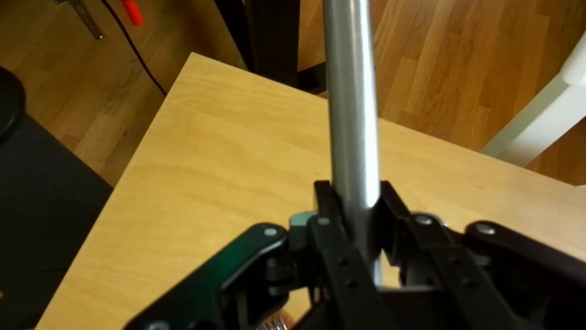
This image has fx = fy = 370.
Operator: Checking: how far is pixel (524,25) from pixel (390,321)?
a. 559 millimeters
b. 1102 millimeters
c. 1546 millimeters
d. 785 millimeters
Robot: c
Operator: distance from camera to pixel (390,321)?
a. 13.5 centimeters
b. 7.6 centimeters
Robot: b
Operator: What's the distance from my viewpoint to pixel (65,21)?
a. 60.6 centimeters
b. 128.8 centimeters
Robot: b
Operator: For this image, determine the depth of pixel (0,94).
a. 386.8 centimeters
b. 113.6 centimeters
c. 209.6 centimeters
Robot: b
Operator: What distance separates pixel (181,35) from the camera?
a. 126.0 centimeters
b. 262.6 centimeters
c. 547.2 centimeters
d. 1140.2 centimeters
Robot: a
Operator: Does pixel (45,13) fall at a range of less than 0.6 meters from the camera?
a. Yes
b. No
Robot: b
